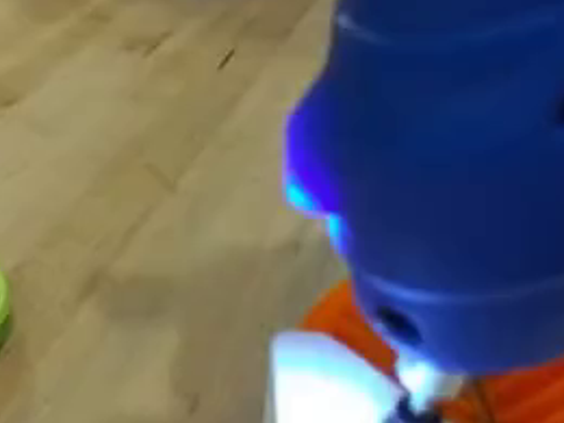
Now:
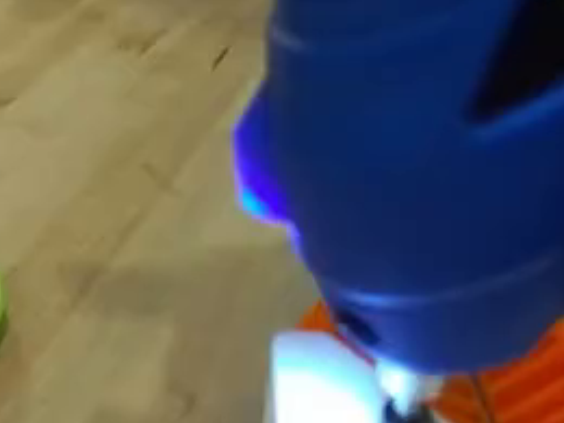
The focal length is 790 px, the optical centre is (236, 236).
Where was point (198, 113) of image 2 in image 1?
[203, 115]
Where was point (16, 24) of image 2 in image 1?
[22, 25]
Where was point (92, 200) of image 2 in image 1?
[97, 200]
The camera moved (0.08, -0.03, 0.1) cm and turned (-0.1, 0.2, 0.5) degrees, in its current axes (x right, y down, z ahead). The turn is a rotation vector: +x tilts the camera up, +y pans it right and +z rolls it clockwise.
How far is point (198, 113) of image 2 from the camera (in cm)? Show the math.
In image 1: (203, 115)
Lens distortion: small
Corrected for the turn = (203, 115) rotated by (0.1, -0.2, -0.5) degrees = (199, 114)
Disparity in x = 199 - 198 = 1 px, too small to triangulate
Estimated depth: about 58.1 cm
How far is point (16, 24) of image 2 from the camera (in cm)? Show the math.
In image 1: (22, 25)
Lens distortion: small
Corrected for the turn = (22, 25) rotated by (0.1, -0.2, -0.5) degrees = (17, 25)
Disparity in x = 17 - 16 = 1 px, too small to triangulate
Estimated depth: about 65.8 cm
